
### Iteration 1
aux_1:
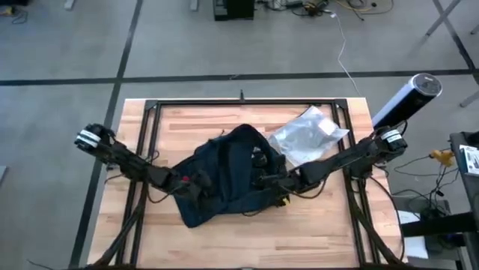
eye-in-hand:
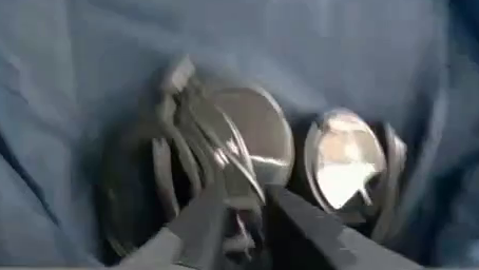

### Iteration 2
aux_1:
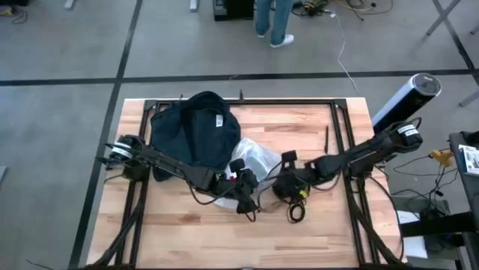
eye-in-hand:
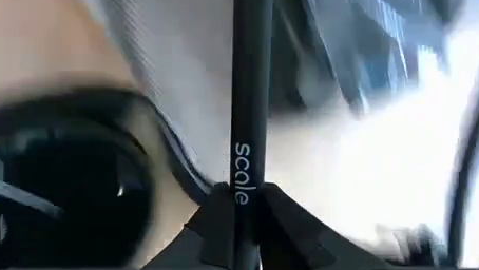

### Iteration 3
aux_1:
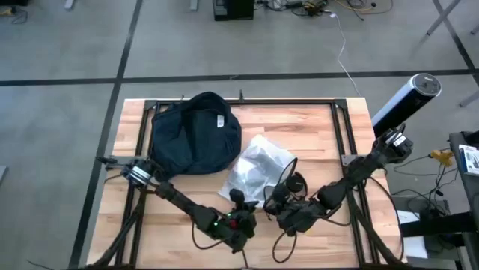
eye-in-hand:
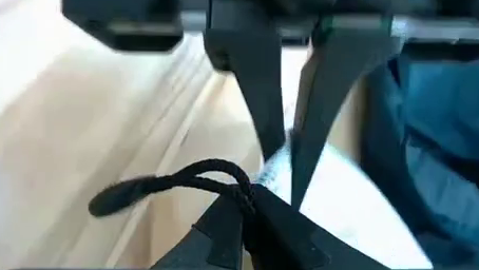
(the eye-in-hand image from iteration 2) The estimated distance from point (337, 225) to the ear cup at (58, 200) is 15 centimetres.
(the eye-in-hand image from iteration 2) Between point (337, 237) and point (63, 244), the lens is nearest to point (337, 237).
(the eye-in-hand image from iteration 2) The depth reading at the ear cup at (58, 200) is 14 centimetres.
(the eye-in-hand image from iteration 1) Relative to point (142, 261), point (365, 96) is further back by 19 centimetres.
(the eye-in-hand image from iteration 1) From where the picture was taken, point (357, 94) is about 25 centimetres away.
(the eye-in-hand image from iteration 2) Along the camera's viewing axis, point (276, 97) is 18 centimetres out.
